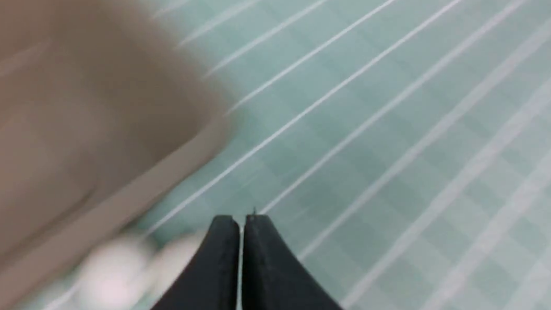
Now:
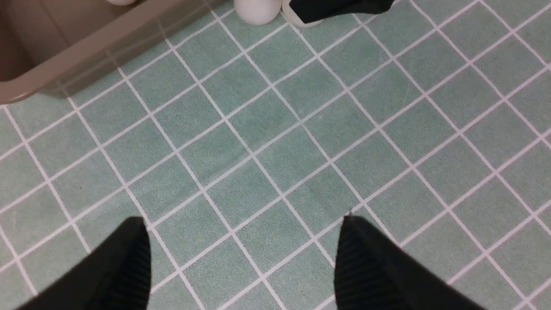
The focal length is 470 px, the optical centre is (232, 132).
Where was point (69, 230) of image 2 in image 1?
out of view
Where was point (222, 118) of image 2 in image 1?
out of view
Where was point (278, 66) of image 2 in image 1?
out of view
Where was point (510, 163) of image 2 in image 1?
out of view
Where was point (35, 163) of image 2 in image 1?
out of view
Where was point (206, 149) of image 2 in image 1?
out of view
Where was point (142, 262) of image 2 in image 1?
on the gripper
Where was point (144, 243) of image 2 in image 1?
on the gripper
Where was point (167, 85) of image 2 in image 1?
out of view
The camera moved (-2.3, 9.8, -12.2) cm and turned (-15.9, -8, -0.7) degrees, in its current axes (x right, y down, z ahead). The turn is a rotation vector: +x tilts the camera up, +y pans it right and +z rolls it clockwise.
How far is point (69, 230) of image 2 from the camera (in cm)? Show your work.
Match in image 1: out of view, so can't triangulate
Depth ~ 36.5 cm
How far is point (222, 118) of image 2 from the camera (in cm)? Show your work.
Match in image 1: out of view, so can't triangulate
Depth ~ 38.7 cm
